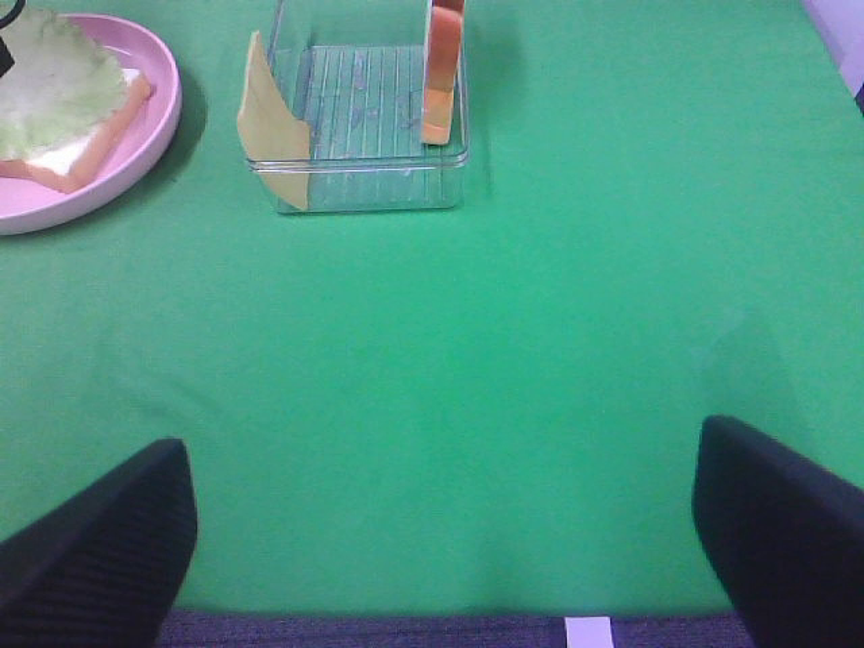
For alignment with the pink plate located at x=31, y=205, the direction of travel is left.
For alignment with the white bread slice located at x=68, y=168, the direction of travel is left.
Measured along the approach axis, the fingertips are short of the pink plate by 336 millimeters.
The axial distance from the jaws to the white bread slice located at x=68, y=168 is 337 millimeters.
